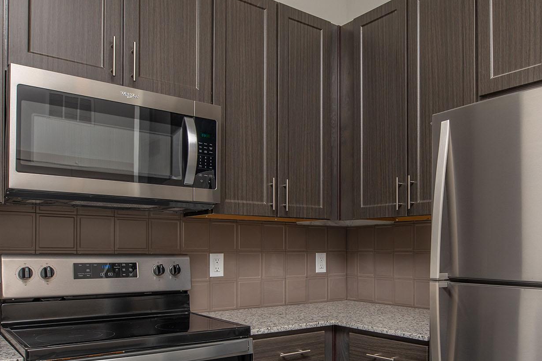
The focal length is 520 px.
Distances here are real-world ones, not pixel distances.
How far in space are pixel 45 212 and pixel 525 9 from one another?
6.55 ft

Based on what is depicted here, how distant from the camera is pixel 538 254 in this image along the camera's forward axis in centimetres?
132

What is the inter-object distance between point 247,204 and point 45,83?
892mm

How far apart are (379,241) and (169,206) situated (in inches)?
47.3

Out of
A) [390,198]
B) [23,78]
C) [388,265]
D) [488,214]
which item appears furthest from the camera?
[388,265]

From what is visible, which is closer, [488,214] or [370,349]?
[488,214]

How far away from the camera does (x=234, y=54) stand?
242cm

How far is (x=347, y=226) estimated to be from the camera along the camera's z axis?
116 inches

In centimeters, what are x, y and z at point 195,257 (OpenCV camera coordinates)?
(-35, 38, 253)

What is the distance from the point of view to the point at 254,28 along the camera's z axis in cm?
248

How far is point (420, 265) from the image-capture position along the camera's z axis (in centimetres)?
255

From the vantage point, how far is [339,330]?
223cm

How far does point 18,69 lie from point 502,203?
162 cm

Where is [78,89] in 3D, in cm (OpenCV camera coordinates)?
(-65, -30, 199)

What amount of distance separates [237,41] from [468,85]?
1032mm

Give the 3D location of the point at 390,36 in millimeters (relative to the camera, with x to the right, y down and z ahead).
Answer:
(572, -671, 2457)

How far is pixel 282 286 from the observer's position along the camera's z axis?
2804 millimetres

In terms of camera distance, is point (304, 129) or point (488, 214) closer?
point (488, 214)

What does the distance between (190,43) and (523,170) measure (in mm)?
1476

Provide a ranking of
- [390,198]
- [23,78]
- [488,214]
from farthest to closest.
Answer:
[390,198] > [23,78] > [488,214]

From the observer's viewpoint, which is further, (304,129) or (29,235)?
(304,129)

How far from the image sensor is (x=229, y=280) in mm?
2632

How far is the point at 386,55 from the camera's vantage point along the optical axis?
2.46 meters
